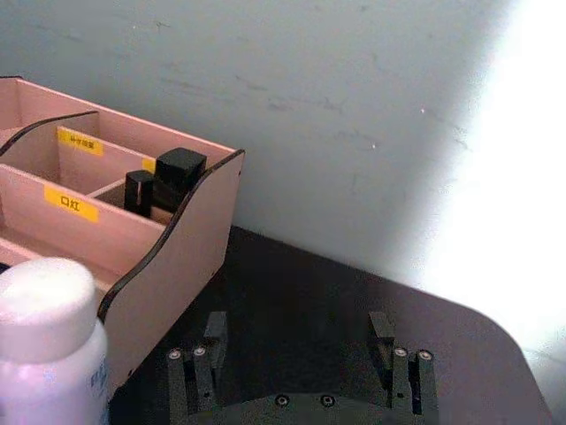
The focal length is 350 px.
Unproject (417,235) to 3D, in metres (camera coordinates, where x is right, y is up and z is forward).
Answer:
(0.170, -0.028, 0.429)

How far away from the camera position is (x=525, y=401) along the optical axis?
32.5cm

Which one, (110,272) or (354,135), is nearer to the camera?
(110,272)

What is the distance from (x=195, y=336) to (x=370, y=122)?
0.29m

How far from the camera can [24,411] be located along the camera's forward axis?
0.443 feet

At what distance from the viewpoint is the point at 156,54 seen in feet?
1.40

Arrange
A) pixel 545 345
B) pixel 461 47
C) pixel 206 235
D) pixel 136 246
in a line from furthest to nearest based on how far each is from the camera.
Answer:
pixel 545 345
pixel 461 47
pixel 206 235
pixel 136 246

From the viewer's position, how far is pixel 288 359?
0.30 meters

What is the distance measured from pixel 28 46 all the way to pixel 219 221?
393 mm

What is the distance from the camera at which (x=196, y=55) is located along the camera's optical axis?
412 millimetres

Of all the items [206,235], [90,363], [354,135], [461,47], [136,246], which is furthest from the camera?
[354,135]

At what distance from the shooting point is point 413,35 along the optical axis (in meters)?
0.34

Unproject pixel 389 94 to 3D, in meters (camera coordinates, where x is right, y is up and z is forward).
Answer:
(0.117, 0.127, 0.372)

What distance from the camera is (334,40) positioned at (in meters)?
0.37

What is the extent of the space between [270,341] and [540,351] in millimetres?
375

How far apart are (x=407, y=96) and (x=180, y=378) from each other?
349mm

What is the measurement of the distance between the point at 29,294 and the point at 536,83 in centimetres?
42.6

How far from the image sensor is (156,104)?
453mm

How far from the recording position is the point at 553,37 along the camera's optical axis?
0.32 meters

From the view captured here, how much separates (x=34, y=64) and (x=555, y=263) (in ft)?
2.35

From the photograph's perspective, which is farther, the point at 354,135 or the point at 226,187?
the point at 354,135

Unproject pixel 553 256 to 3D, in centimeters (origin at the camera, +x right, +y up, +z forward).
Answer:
(31.3, -5.0, 39.5)

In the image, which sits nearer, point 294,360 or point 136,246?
point 136,246
